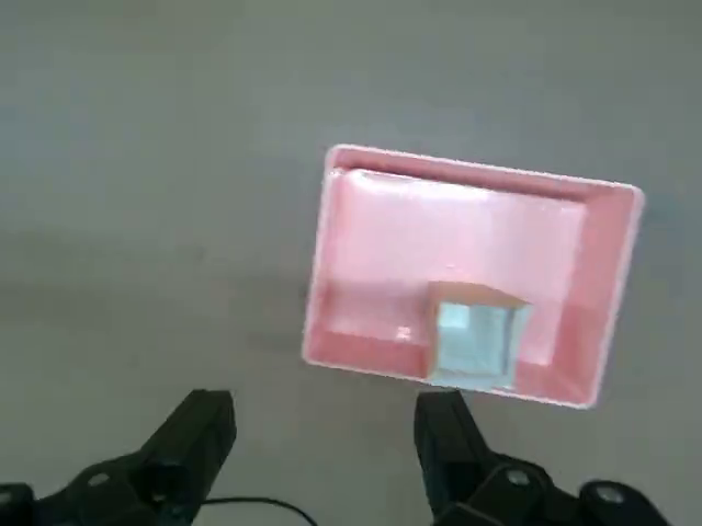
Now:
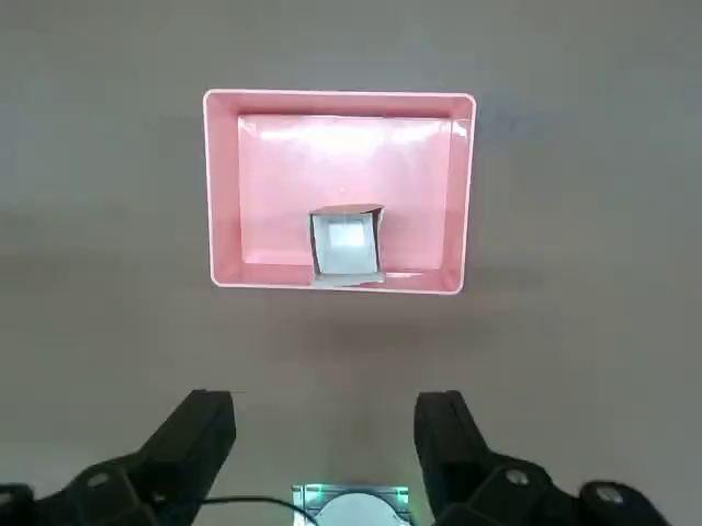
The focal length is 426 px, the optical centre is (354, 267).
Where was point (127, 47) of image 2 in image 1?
[240, 85]
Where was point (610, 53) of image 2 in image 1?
out of view
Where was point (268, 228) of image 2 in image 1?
[362, 296]
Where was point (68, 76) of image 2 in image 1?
[171, 107]
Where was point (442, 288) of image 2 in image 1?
[567, 397]
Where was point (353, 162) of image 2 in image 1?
[469, 237]
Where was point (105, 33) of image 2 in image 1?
[220, 68]
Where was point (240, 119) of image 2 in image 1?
[351, 175]
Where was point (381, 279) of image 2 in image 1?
[508, 385]
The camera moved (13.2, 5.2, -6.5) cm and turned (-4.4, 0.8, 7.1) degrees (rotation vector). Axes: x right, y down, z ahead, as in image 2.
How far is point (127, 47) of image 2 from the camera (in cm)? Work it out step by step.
Match in image 1: (240, 85)
Lens distortion: small
Corrected for the turn = (240, 85) rotated by (4.4, -0.8, -7.1) degrees = (205, 61)
Disparity in x = 205 − 127 = 78 px
Pixels from centre = 205 − 354 = -149 px
Depth = (focal length × move right − pixels from centre × move ahead) / disparity = (426 × 13.2 − (-149) × (-6.5)) / 78 = (5623.2 − 968.5) / 78 = 4654.7 / 78 = 59.7 cm
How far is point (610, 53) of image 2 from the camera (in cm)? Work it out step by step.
Match in image 1: out of view, so can't triangulate
Depth ≈ 55.9 cm
